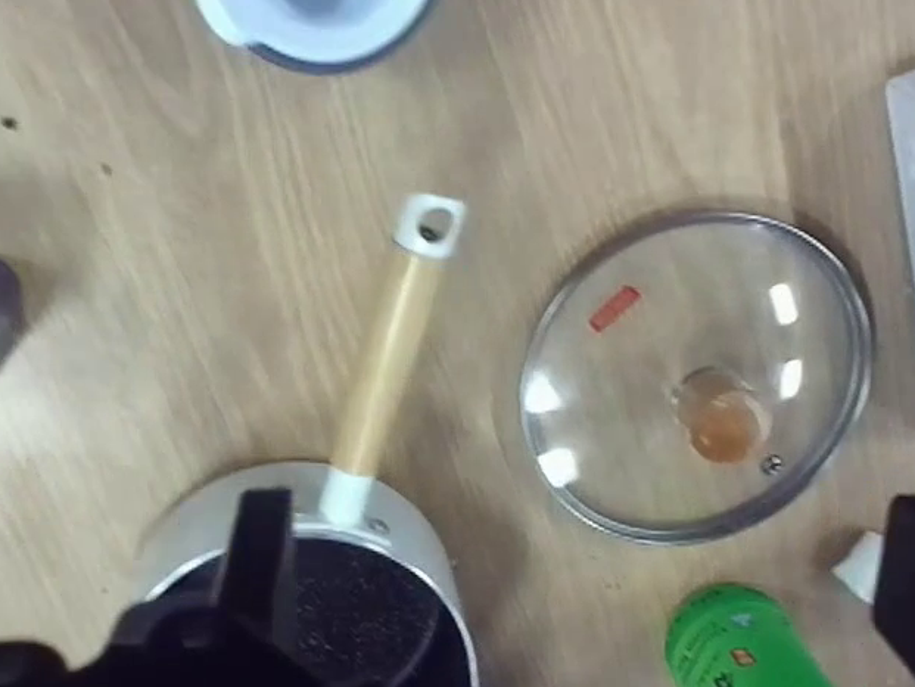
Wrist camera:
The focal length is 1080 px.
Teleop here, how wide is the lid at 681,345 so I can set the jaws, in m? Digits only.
0.163
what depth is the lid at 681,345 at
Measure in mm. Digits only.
523
